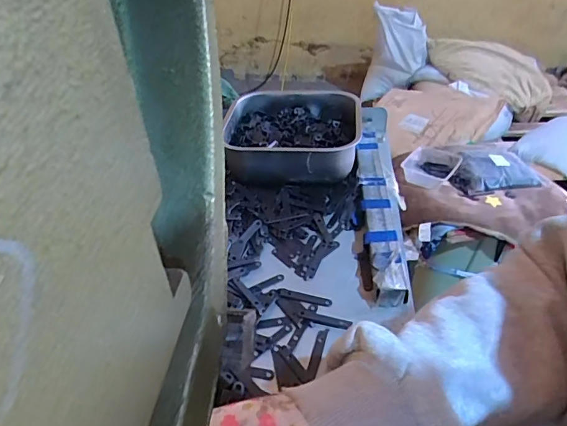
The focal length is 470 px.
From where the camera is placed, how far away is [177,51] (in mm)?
158

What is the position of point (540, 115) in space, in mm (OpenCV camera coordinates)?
(1165, -442, 2122)

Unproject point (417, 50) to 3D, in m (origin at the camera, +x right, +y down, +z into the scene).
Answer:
(0.656, -0.794, 2.280)

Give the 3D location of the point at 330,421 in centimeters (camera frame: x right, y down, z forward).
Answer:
(2.5, 11.0, 25.2)

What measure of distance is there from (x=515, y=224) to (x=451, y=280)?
0.189 metres

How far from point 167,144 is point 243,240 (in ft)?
1.138

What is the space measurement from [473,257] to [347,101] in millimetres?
553

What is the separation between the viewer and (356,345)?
0.964 ft

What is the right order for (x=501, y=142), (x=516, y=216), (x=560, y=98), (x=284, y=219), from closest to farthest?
(x=284, y=219)
(x=516, y=216)
(x=501, y=142)
(x=560, y=98)

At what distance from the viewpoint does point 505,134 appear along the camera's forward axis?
6.484ft

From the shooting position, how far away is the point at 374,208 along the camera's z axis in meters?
0.525

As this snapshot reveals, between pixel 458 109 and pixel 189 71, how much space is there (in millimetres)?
2051

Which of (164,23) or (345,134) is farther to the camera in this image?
(345,134)

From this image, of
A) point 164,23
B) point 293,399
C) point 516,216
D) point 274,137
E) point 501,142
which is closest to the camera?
point 164,23

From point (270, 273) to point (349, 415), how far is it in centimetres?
23.2

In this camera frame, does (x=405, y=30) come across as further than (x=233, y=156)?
Yes

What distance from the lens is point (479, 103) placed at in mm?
2020

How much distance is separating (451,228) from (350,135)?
438 millimetres

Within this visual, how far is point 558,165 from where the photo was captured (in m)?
1.785

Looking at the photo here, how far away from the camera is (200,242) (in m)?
0.164

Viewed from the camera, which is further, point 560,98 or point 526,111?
point 560,98

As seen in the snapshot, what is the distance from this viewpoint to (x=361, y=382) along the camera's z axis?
271 mm

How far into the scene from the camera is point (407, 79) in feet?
7.694
